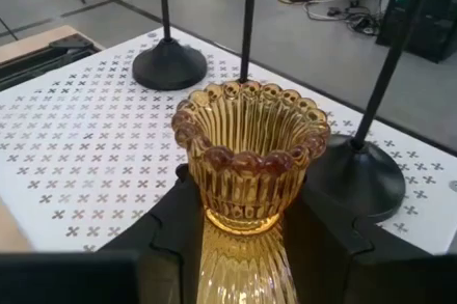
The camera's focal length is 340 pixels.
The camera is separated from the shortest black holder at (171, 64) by 28.6cm.
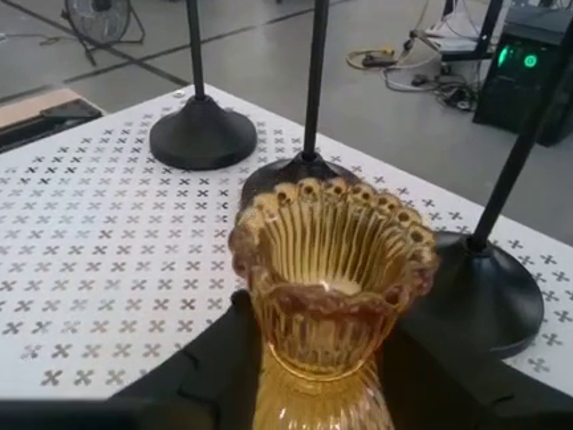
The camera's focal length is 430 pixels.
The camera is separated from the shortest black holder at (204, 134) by 25.3cm.
